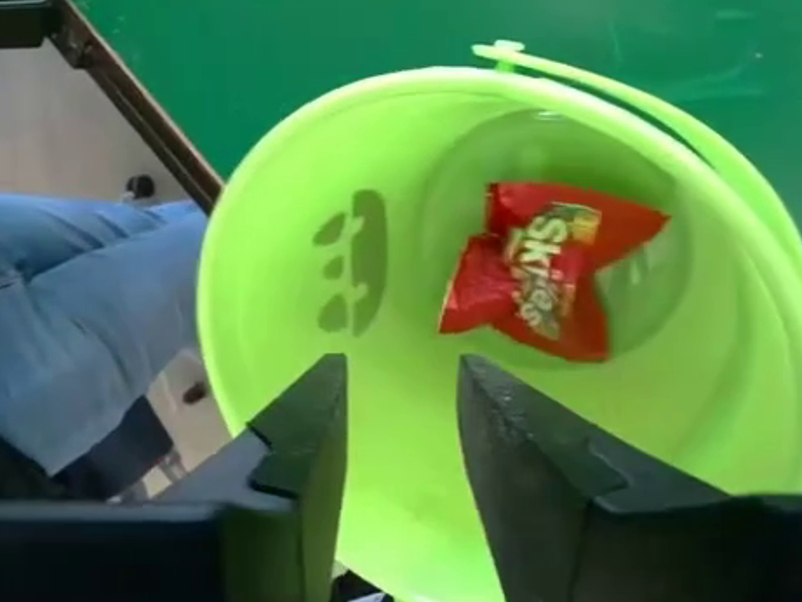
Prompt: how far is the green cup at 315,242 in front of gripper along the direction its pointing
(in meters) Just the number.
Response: 0.09

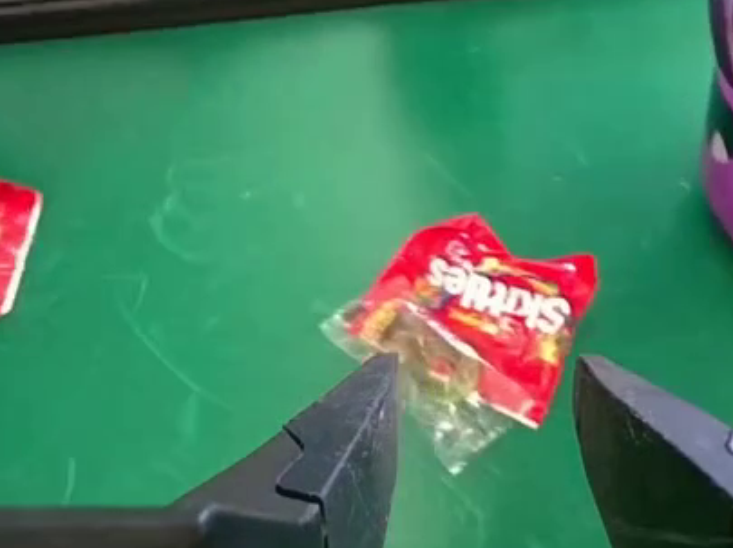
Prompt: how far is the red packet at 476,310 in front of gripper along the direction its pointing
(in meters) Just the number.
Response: 0.11

